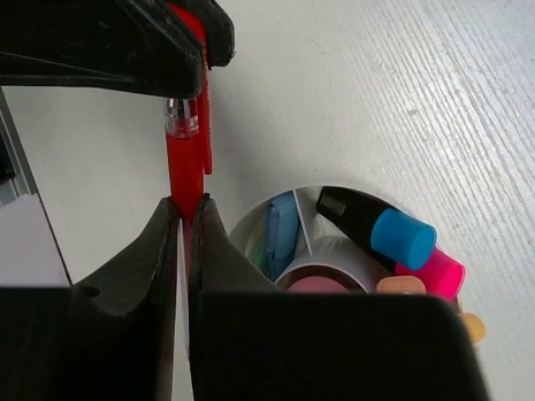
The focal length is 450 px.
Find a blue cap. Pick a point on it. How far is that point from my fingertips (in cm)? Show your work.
Where the fingertips would meet: pixel (190, 207), depth ≈ 14.9 cm
Blue cap: pixel (405, 239), depth ≈ 24.1 cm
Ahead = object depth - fingertip depth = 24.1 - 14.9 = 9.2 cm
Right of the fingertips ≈ 11.2 cm
Down from the fingertips ≈ 2.8 cm
Straight-line distance = √(ahead² + right² + down²) = √(9.2² + 11.2² + 2.8²) = 14.8 cm
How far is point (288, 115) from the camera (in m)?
0.377
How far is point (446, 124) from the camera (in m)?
0.334
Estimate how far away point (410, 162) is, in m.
0.343
